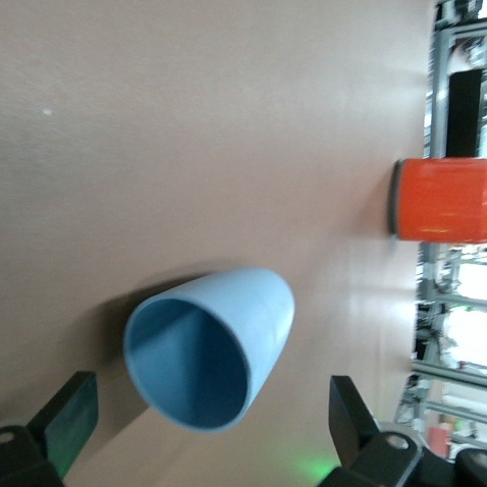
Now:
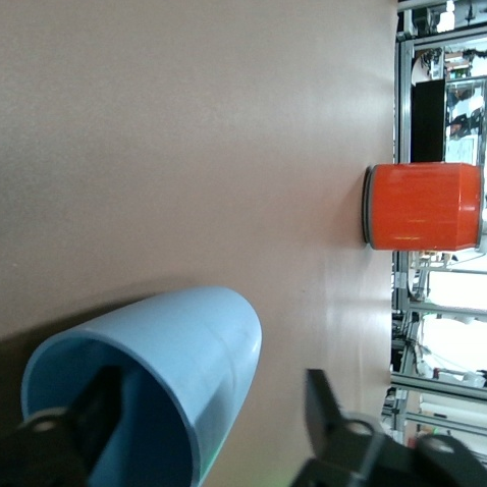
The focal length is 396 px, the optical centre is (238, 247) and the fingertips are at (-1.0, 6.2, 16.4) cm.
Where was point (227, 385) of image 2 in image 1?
[270, 340]
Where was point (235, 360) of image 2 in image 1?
[276, 322]
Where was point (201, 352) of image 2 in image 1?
[253, 312]
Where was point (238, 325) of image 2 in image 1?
[278, 298]
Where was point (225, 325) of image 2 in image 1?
[269, 296]
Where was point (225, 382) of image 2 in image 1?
[269, 337]
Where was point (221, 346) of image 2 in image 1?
[266, 311]
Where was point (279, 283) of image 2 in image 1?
[308, 269]
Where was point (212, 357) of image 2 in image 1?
[260, 317]
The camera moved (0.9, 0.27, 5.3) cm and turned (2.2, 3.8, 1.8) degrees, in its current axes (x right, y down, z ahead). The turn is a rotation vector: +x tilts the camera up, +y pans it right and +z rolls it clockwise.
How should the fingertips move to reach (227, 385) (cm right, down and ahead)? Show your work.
Same point in image 1: (270, 340)
Lens distortion: small
Corrected for the turn = (270, 340) rotated by (-2.2, -3.8, -1.8) degrees = (247, 355)
Disparity in y = 355 − 385 = -30 px
Pixels from centre = 355 − 247 = 108 px
Depth = (focal length × move down − pixels from centre × move ahead) / disparity = (396 × 0.27 − 108 × 5.3) / (-30) = (106.92 − 572.4) / (-30) = -465.48 / (-30) = 15.5 cm
Right of the camera = (x − centre x) × depth / focal length = (227 − 238) × 15.5 / 396 = -0.4 cm
Down from the camera = (y − centre y) × depth / focal length = (385 − 247) × 15.5 / 396 = 5.4 cm
From the fingertips = (right, down, depth) − fingertips = (-0.4, 5.4, 15.5) − (-1.0, 6.2, 16.4) = (0.6, -0.8, -0.9) cm
Between the fingers? yes
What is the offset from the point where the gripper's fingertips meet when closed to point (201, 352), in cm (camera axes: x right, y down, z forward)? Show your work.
Same point in image 1: (253, 312)
Lens distortion: small
Corrected for the turn = (253, 312) rotated by (-2.2, -3.8, -1.8) degrees = (229, 328)
Disparity in x = 229 − 201 = 28 px
Pixels from centre = 229 − 238 = -9 px
Depth = (focal length × move right − pixels from centre × move ahead) / disparity = (396 × 0.9 − (-9) × 5.3) / 28 = (356.4 − (-47.7)) / 28 = 404.1 / 28 = 14.4 cm
Right of the camera = (x − centre x) × depth / focal length = (201 − 238) × 14.4 / 396 = -1.3 cm
Down from the camera = (y − centre y) × depth / focal length = (352 − 247) × 14.4 / 396 = 3.8 cm
From the fingertips = (right, down, depth) − fingertips = (-1.3, 3.8, 14.4) − (-1.0, 6.2, 16.4) = (-0.3, -2.4, -2.0) cm
Between the fingers? no
